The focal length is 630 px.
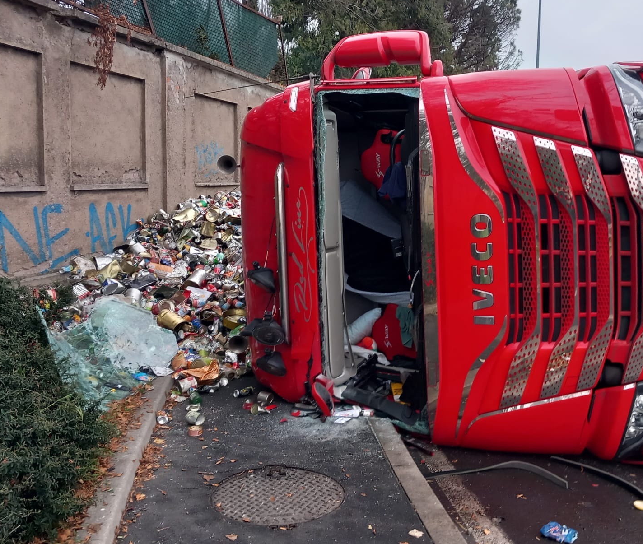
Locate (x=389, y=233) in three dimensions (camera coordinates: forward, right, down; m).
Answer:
(4.87, 0.53, -0.30)

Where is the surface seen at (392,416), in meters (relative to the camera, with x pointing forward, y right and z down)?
(4.21, 0.47, 0.96)

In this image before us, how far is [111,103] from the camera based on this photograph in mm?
8024

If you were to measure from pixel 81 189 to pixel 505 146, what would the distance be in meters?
5.47

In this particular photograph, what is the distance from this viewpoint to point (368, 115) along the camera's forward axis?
194 inches

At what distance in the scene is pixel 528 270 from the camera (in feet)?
11.7

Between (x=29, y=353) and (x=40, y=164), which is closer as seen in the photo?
(x=29, y=353)

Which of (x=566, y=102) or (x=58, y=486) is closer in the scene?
(x=58, y=486)

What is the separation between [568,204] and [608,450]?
57.2 inches

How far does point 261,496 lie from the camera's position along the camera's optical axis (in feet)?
10.9

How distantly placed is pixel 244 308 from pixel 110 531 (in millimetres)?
3222

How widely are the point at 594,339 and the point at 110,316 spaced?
3680 mm

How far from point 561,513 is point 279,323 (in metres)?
2.08

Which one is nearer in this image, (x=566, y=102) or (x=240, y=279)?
(x=566, y=102)

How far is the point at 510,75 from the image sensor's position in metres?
3.65

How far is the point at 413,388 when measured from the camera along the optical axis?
4.48 metres

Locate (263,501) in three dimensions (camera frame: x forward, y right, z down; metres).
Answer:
(3.26, -0.30, 1.17)

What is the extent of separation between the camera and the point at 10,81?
6356 millimetres

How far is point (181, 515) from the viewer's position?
3.10 m

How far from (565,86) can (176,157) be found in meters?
7.08

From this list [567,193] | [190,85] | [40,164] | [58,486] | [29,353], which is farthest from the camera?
[190,85]

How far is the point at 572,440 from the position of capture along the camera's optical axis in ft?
12.1

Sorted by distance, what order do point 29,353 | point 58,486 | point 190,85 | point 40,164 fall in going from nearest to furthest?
point 58,486 → point 29,353 → point 40,164 → point 190,85
